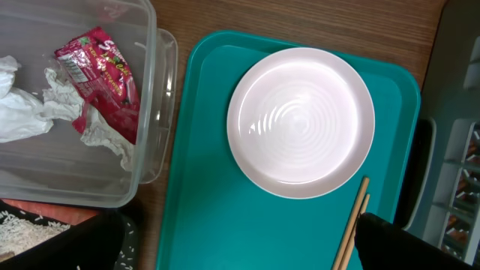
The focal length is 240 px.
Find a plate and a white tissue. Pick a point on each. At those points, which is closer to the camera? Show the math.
Plate: pixel (301, 117), depth ≈ 31.6 cm
White tissue: pixel (22, 123), depth ≈ 27.7 cm
Comparison: 27.7 < 31.6
Closer to the camera: white tissue
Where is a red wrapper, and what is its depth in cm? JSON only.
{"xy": [91, 58], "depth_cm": 27.0}
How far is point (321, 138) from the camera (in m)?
0.320
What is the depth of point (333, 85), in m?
0.313
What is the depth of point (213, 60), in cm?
30.6
